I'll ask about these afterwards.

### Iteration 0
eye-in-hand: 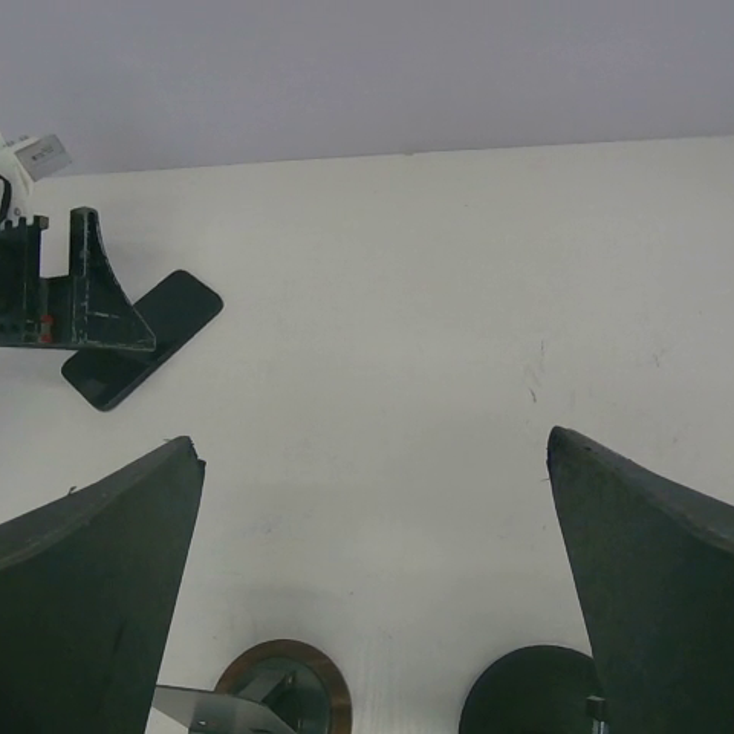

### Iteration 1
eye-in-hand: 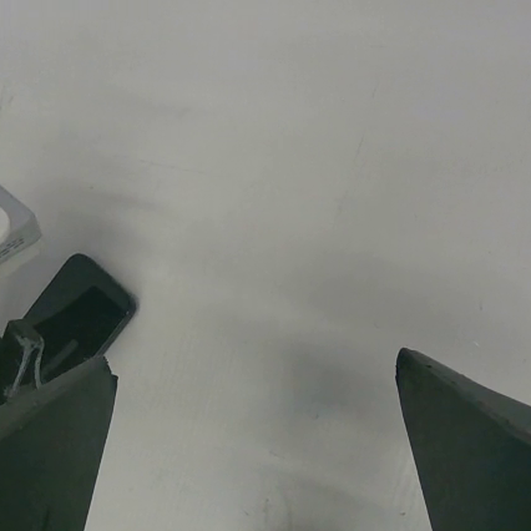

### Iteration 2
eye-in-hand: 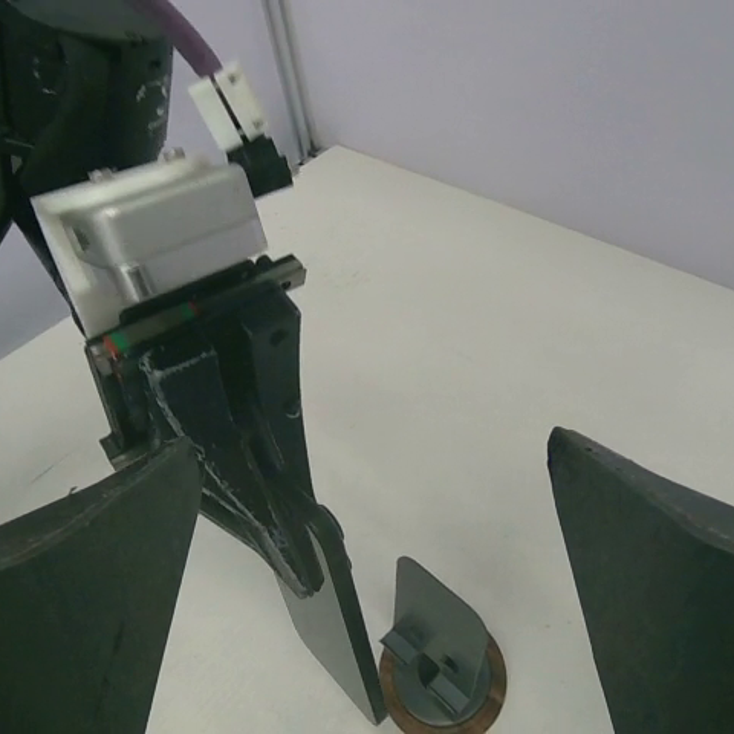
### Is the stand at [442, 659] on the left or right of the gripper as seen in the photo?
right

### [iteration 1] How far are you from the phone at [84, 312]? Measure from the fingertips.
24.8 cm

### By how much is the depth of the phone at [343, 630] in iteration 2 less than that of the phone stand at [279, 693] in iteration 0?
10.4 cm

